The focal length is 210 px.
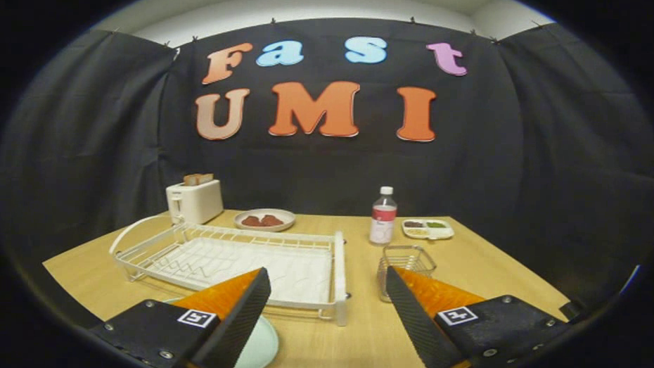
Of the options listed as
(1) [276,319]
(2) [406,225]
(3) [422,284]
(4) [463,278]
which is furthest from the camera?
(2) [406,225]

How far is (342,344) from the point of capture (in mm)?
207

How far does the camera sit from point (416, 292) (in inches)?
3.74

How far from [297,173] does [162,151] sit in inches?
27.49

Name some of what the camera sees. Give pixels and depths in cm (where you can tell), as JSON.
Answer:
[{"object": "white toaster", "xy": [194, 200], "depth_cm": 55.1}, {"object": "desk", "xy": [357, 345], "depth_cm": 20.5}, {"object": "clear bottle", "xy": [384, 215]}, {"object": "white wire dish rack", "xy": [231, 261]}, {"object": "shallow dish", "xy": [265, 219], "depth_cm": 65.7}, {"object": "small white tray", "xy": [428, 229], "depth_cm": 58.3}]

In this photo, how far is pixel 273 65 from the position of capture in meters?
0.722

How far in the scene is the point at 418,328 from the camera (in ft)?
0.253

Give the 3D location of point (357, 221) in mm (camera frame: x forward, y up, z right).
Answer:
(719, -135, 110)

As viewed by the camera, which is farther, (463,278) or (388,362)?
(463,278)

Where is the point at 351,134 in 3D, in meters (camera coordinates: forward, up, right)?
(0.744, 0.187, 0.092)

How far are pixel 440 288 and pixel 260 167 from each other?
2.510ft

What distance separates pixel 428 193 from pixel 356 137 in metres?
0.364

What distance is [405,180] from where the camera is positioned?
0.754m

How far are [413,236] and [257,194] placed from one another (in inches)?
23.57

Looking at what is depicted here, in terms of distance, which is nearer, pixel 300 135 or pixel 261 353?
pixel 261 353

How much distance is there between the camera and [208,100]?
0.749 meters

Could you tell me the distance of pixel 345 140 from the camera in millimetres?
748

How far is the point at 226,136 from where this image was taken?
0.767 metres
